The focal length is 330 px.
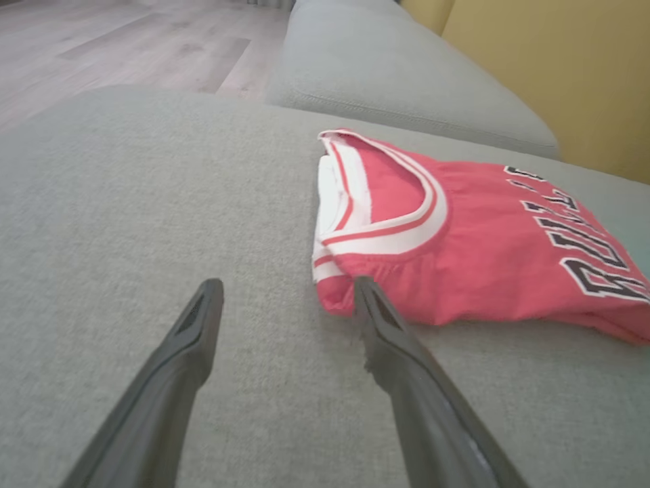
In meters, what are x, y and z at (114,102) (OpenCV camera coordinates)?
(-0.221, -0.151, 0.329)

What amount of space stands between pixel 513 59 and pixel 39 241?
3.642ft

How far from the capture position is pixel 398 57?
2.394ft

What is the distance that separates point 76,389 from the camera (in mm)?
126

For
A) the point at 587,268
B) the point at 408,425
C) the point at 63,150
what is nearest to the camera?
the point at 408,425

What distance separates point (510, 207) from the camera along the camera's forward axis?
0.23m

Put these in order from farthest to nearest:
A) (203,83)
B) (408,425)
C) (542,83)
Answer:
1. (203,83)
2. (542,83)
3. (408,425)

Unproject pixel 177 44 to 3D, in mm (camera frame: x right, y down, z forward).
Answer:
(-792, -1079, 1725)

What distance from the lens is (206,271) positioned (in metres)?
0.18

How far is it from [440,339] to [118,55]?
1857 mm

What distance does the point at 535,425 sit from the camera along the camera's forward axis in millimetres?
164

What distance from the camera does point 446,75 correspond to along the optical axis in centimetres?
71.0

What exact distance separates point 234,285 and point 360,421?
9.3cm

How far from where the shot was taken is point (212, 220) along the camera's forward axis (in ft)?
0.69

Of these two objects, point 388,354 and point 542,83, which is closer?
point 388,354

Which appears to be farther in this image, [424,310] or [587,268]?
[587,268]

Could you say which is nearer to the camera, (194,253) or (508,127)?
(194,253)

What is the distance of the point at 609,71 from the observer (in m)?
0.64

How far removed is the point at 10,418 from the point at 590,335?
303 mm

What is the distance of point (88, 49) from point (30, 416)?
1.91 m

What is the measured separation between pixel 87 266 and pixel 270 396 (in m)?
0.12

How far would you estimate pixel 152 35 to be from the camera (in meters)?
1.76

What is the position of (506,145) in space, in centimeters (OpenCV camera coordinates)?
(31.8, -17.3, 62.2)
